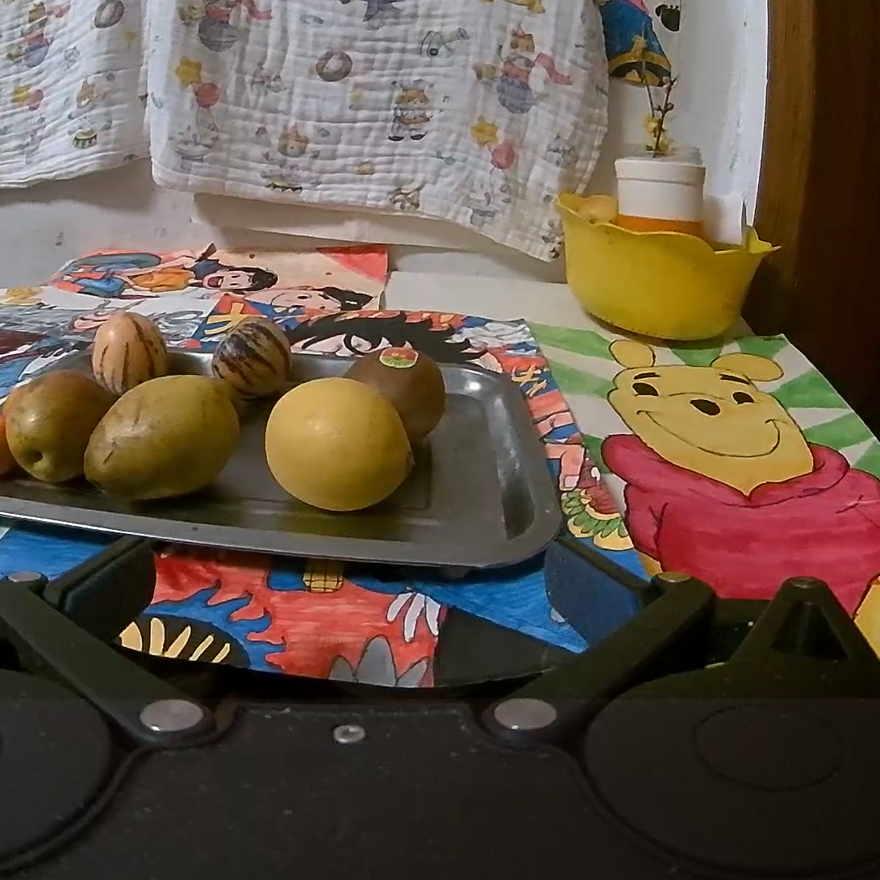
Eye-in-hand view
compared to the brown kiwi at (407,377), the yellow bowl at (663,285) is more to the right in this shot.
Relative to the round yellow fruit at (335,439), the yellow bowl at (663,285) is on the right in the image.
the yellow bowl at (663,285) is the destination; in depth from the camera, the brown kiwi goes farther
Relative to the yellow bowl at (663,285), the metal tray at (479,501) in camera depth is closer.
